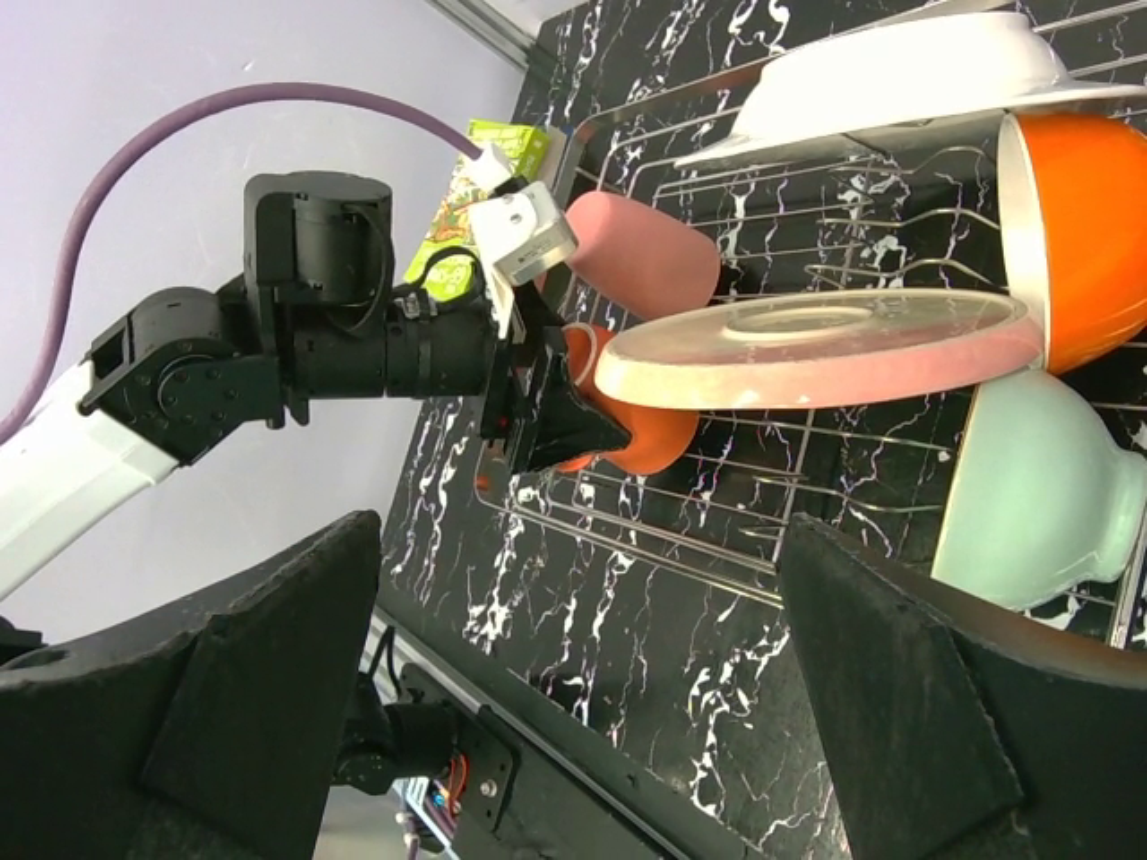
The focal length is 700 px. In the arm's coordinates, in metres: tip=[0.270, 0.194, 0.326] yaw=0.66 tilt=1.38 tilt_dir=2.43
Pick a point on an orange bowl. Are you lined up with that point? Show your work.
Orange bowl: at (1072, 169)
Spot straight below the gripper: (1025, 650)
Gap right in the image ≈ 0.093 m
Gap up in the image ≈ 0.153 m
Image right, in the arm's axes = (cos(yaw), sin(yaw)) = (cos(0.66), sin(0.66)) = (0.790, 0.613)
Image up, in the arm's axes = (-sin(yaw), cos(yaw)) = (-0.613, 0.790)
Move = gap right × image right + gap up × image up = 0.093 × (0.790, 0.613) + 0.153 × (-0.613, 0.790) = (-0.020, 0.178) m
New position = tip + move = (0.270, 0.194) + (-0.020, 0.178) = (0.250, 0.372) m
Distance to move = √((-0.020)² + 0.178²) = 0.179 m
Lined up (within 0.02 m)? 0.179 ≥ 0.02, so no
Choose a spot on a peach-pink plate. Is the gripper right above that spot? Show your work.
Peach-pink plate: at (846, 348)
Spot straight below the gripper: (1025, 650)
Gap right in the image ≈ 0.009 m (as if seen from straight overhead; perspective puts the point's pixel left of the landing spot)
Gap up in the image ≈ 0.098 m
Image right, in the arm's axes = (cos(yaw), sin(yaw)) = (cos(0.66), sin(0.66)) = (0.790, 0.613)
Image up, in the arm's axes = (-sin(yaw), cos(yaw)) = (-0.613, 0.790)
Move = gap right × image right + gap up × image up = 0.009 × (0.790, 0.613) + 0.098 × (-0.613, 0.790) = (-0.053, 0.083) m
New position = tip + move = (0.270, 0.194) + (-0.053, 0.083) = (0.217, 0.277) m
Distance to move = √((-0.053)² + 0.083²) = 0.098 m
Lined up (within 0.02 m)? 0.098 ≥ 0.02, so no
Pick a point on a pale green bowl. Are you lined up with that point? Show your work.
Pale green bowl: at (1049, 497)
Spot straight below the gripper: (1025, 650)
Gap right in the image ≈ 0.051 m
Gap up in the image ≈ 0.039 m
Image right, in the arm's axes = (cos(yaw), sin(yaw)) = (cos(0.66), sin(0.66)) = (0.790, 0.613)
Image up, in the arm's axes = (-sin(yaw), cos(yaw)) = (-0.613, 0.790)
Move = gap right × image right + gap up × image up = 0.051 × (0.790, 0.613) + 0.039 × (-0.613, 0.790) = (0.016, 0.062) m
New position = tip + move = (0.270, 0.194) + (0.016, 0.062) = (0.286, 0.256) m
Distance to move = √(0.016² + 0.062²) = 0.064 m
Lined up (within 0.02 m)? 0.064 ≥ 0.02, so no
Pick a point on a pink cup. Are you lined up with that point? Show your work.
Pink cup: at (647, 260)
Spot straight below the gripper: (1025, 650)
Gap right in the image ≈ -0.141 m
Gap up in the image ≈ 0.262 m
Image right, in the arm's axes = (cos(yaw), sin(yaw)) = (cos(0.66), sin(0.66)) = (0.790, 0.613)
Image up, in the arm's axes = (-sin(yaw), cos(yaw)) = (-0.613, 0.790)
Move = gap right × image right + gap up × image up = -0.141 × (0.790, 0.613) + 0.262 × (-0.613, 0.790) = (-0.272, 0.121) m
New position = tip + move = (0.270, 0.194) + (-0.272, 0.121) = (-0.002, 0.315) m
Distance to move = √((-0.272)² + 0.121²) = 0.298 m
Lined up (within 0.02 m)? 0.298 ≥ 0.02, so no
